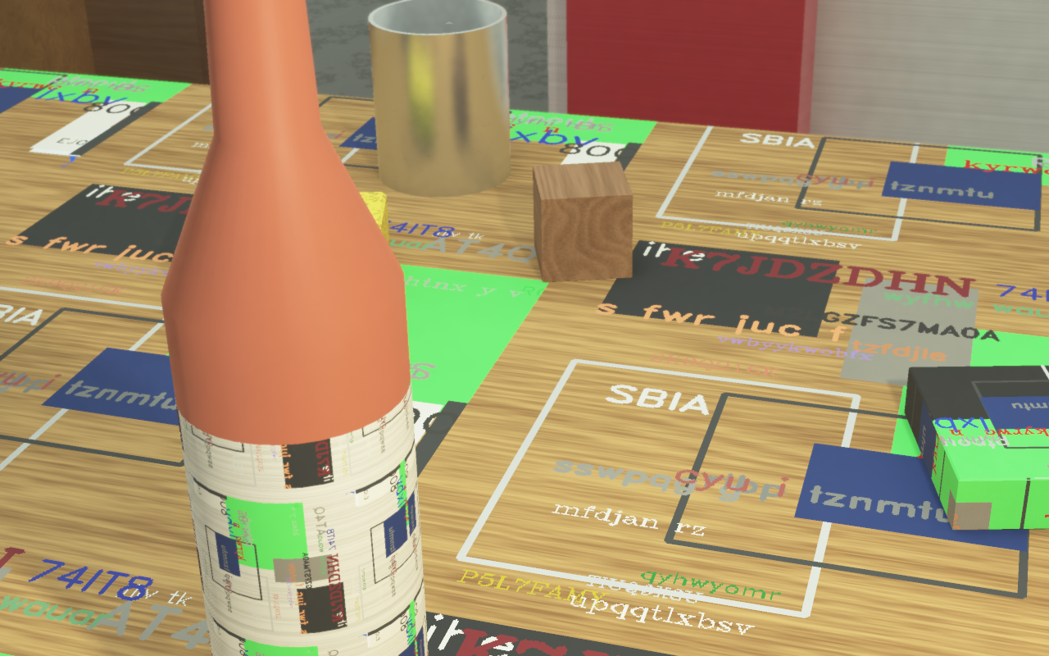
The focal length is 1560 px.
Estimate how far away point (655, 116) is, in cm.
208.8
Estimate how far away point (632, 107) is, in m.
2.09
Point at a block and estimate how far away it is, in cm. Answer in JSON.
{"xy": [583, 221], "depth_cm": 90.2}
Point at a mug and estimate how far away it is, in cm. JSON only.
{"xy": [441, 96], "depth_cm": 100.6}
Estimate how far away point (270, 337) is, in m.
0.46
